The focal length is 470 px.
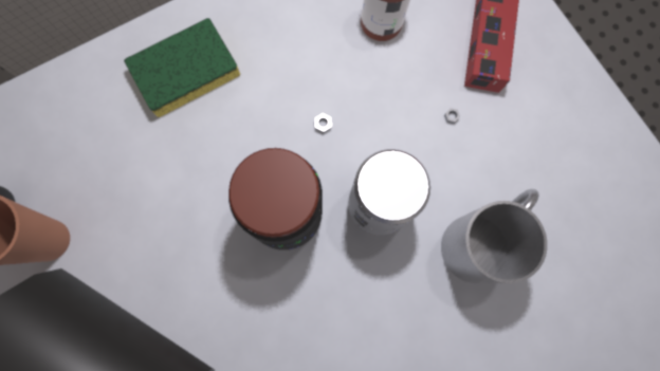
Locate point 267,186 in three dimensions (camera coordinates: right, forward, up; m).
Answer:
(-0.056, 0.419, -0.001)

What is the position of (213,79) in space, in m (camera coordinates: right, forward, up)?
(-0.137, 0.558, 0.124)

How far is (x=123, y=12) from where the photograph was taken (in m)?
1.046

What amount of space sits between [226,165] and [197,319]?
7.02 inches

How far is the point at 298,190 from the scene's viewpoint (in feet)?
1.375

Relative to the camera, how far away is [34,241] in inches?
18.29

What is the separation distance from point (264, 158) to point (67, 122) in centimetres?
29.8

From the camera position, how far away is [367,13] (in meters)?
0.558

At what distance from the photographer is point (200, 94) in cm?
57.3

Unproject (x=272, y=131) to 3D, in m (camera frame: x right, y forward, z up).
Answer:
(-0.070, 0.572, 0.065)

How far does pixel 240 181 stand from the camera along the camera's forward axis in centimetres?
42.0

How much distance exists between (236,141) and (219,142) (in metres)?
0.020

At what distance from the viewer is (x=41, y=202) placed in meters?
0.550

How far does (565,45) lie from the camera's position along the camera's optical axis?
1.978 ft

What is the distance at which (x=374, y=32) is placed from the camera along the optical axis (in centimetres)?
58.2
